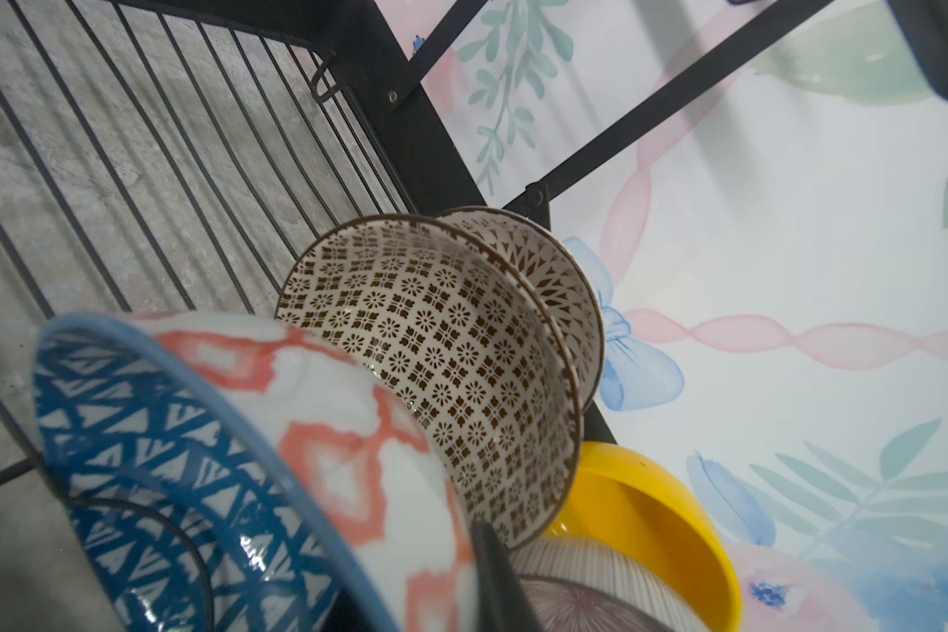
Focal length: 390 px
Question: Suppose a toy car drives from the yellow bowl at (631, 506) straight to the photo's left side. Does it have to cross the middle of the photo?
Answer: yes

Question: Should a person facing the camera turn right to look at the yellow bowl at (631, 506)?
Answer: no

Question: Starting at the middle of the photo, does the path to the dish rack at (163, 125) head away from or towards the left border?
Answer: towards

